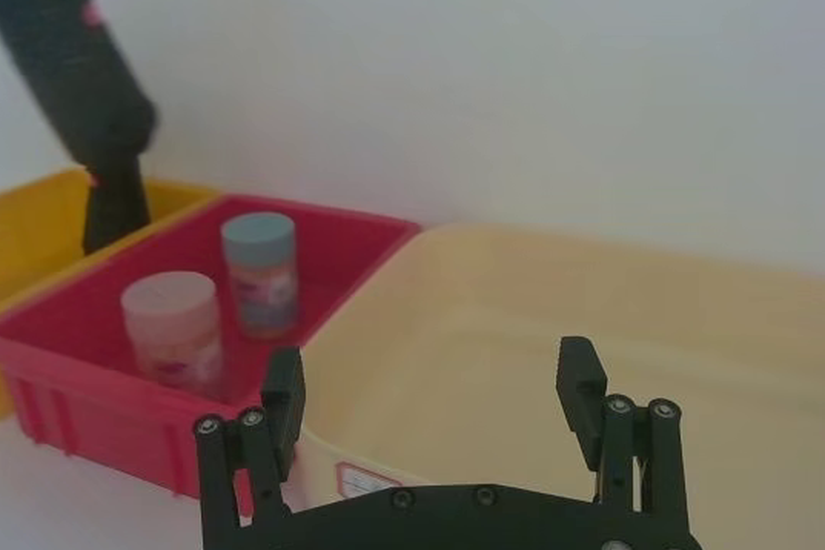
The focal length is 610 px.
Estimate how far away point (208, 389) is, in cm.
34.3
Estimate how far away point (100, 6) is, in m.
0.491
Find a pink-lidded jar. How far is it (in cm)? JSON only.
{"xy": [169, 308], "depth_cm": 31.8}
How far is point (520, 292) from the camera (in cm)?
43.1
